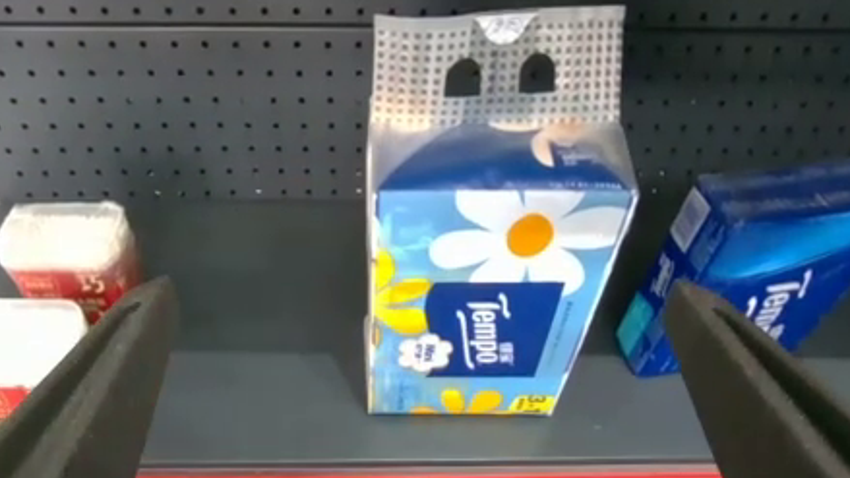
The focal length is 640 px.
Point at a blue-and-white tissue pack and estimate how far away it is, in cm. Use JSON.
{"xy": [502, 192], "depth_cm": 32.4}
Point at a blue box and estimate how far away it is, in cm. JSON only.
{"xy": [779, 233], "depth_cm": 39.9}
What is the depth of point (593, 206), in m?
0.332
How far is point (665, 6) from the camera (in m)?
0.500
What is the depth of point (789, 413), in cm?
9.0
